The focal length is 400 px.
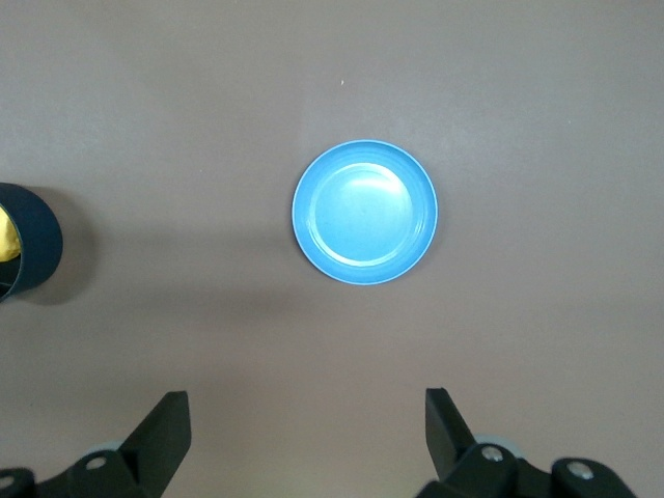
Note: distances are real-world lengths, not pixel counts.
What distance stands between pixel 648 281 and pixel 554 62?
1.121 ft

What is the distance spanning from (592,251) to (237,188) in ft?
1.696

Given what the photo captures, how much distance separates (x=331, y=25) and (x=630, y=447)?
771 millimetres

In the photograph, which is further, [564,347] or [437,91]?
[564,347]

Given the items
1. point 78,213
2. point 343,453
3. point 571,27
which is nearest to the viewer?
point 571,27

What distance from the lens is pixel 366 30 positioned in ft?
1.740

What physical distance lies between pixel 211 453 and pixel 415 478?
0.328m

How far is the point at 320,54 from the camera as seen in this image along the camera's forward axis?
0.536 meters

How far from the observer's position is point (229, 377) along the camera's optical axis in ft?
2.010

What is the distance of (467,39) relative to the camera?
0.530 meters

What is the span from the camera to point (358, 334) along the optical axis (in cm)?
59.8

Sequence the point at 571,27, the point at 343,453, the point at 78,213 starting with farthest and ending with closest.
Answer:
1. the point at 343,453
2. the point at 78,213
3. the point at 571,27

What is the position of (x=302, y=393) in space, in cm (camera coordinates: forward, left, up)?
(61.5, 4.9, -22.0)

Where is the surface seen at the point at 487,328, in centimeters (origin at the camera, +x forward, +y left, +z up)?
(59.4, -22.7, -11.5)

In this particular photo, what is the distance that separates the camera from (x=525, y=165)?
1.821 ft

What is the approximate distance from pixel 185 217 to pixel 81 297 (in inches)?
8.02

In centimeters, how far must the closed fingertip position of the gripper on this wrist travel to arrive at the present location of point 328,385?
47.2

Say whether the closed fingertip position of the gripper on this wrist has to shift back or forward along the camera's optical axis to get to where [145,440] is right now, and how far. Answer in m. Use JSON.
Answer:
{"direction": "back", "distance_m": 0.048}

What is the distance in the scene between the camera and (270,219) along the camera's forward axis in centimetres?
57.3

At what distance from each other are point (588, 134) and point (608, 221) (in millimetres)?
126

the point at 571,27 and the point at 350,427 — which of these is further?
the point at 350,427

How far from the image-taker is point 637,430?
617mm

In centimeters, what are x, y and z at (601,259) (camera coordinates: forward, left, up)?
(57.4, -38.5, -1.3)

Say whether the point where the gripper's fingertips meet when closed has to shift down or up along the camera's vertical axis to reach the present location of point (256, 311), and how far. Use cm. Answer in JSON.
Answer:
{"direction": "down", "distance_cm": 3.1}

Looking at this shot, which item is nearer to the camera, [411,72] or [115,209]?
[411,72]

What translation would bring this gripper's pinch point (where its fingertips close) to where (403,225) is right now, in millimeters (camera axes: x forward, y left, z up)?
(401, -107, 95)

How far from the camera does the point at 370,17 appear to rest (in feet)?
1.730
